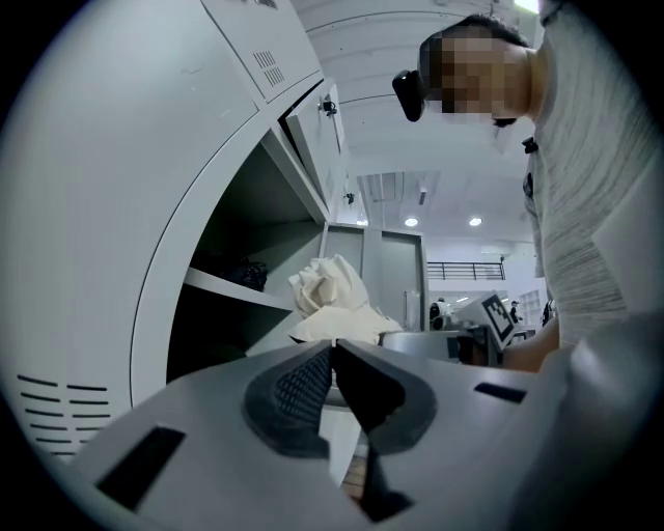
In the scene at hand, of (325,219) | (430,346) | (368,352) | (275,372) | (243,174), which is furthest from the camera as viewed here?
(325,219)

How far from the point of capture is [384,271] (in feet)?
1.157

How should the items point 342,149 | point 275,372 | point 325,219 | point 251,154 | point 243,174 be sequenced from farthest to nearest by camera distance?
1. point 342,149
2. point 325,219
3. point 243,174
4. point 251,154
5. point 275,372

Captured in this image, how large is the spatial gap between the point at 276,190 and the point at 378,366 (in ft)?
1.167

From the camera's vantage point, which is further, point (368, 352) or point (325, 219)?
point (325, 219)

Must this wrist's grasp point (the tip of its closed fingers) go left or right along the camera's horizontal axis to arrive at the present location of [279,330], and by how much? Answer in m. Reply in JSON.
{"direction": "left", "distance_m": 0.134}

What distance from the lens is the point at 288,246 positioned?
1.409ft

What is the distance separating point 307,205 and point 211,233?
0.350 meters

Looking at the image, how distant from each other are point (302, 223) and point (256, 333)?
32.4 cm

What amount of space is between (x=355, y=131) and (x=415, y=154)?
0.653 m

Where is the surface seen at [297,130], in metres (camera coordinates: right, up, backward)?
(-0.058, 0.221, -0.204)

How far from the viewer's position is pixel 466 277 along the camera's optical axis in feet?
14.855

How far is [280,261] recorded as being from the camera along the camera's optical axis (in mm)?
420

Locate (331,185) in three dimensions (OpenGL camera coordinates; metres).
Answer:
(-0.004, 0.218, -0.395)

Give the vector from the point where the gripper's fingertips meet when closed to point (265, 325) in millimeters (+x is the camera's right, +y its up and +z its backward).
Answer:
(-176, -95, -247)

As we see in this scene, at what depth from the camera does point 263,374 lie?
5.7cm

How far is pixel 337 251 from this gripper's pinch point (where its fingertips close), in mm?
276

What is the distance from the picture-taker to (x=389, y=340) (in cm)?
12.1

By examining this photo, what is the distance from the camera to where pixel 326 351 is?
95 mm

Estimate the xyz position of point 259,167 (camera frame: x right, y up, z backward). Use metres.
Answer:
(-0.136, 0.184, -0.249)

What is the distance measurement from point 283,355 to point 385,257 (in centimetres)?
33.1

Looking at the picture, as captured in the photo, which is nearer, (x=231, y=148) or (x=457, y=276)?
(x=231, y=148)

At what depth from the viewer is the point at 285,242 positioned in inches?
17.29

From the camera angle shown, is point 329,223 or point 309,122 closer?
point 309,122

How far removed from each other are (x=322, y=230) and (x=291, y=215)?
0.101m

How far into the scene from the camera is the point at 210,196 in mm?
117

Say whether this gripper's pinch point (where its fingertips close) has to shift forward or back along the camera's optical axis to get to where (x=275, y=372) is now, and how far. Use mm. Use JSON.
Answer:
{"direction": "back", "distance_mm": 50}
